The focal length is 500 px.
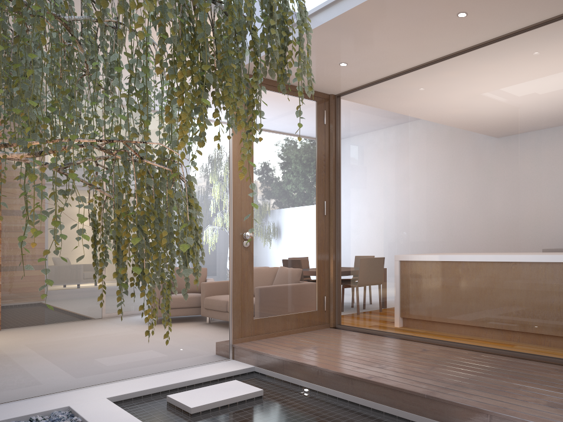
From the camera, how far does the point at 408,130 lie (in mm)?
4437

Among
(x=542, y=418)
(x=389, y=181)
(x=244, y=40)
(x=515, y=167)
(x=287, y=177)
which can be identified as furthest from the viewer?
(x=287, y=177)

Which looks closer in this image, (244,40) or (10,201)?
(244,40)

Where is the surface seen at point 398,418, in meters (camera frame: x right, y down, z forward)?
(0.70, 1.25, 2.85)

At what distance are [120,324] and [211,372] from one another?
0.78m

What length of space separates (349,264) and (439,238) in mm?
1231

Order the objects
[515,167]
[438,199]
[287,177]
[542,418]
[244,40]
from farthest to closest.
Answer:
[287,177] → [438,199] → [515,167] → [542,418] → [244,40]

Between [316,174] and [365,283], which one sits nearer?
[365,283]

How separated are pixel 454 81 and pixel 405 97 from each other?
57cm

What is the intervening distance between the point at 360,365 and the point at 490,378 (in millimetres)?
958

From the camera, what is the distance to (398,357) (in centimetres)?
362

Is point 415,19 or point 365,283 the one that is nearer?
point 415,19

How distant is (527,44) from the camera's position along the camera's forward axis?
11.2ft

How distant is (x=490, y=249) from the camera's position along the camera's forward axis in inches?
142

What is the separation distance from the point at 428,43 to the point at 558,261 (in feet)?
6.61

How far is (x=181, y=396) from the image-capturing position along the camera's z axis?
358 centimetres

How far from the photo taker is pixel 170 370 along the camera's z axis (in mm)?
4357

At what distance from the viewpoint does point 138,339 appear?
425cm

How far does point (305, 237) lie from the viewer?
202 inches

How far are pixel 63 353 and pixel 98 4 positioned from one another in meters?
3.24

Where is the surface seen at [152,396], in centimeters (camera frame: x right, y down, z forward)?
(-86, 133, 383)

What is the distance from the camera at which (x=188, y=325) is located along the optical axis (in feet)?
14.6

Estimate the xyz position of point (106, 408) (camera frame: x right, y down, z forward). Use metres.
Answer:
(-1.05, 1.26, 3.47)
